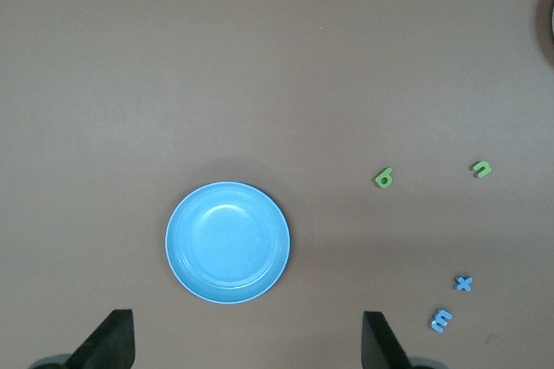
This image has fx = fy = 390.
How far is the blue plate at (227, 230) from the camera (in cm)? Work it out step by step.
True size ≈ 19.8 cm
Edge pixels: (166, 243), (289, 243)
Apparent size = 289 - 166 = 123 px
Distance = focal length * true size / apparent size = 390 * 19.8 / 123 = 62.8 cm
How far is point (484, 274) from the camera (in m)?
0.660
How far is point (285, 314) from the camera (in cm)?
65.7
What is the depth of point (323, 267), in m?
0.652
